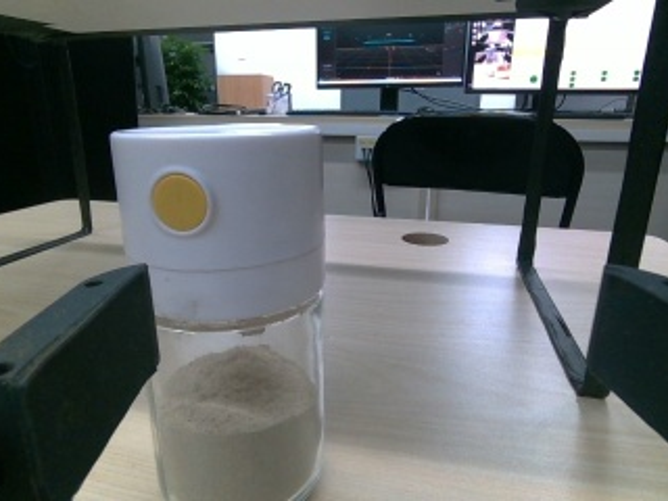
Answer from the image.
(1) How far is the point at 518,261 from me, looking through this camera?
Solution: 0.439 m.
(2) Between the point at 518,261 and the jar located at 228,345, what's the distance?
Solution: 0.372 m.
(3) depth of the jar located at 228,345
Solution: 0.133 m.
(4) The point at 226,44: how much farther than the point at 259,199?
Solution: 4.096 m.
